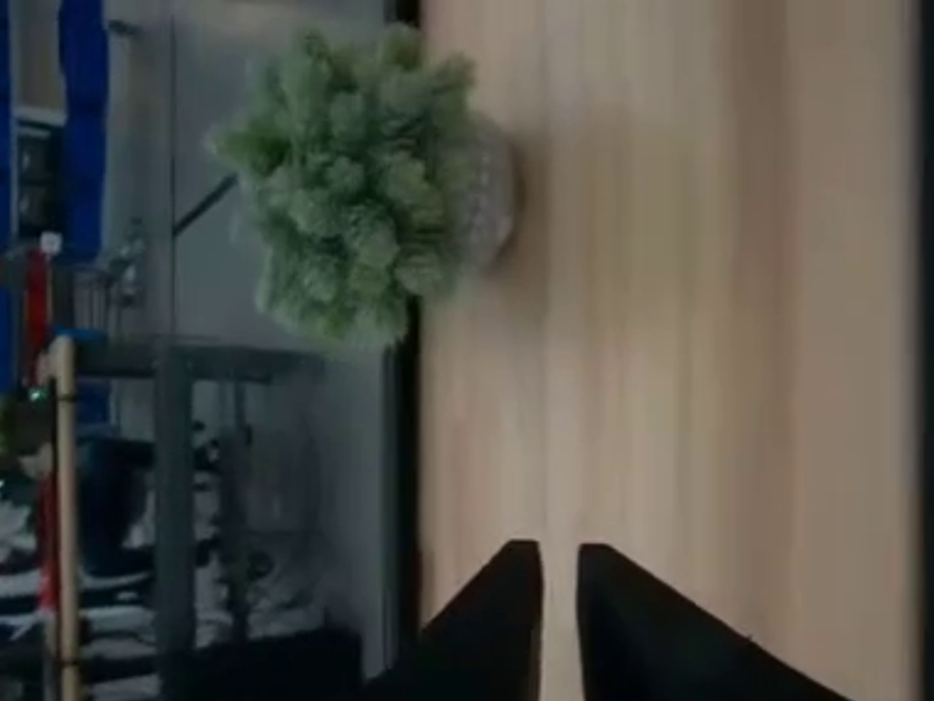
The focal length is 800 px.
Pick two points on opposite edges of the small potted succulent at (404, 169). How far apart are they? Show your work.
True size ≈ 13.1 cm
Endpoints: (247, 219), (503, 139)
Size in pixels = √((503 − 247)² + (219 − 139)²) = 268 px
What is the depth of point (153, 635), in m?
2.62
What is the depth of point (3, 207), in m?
3.03
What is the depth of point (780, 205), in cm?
27.9
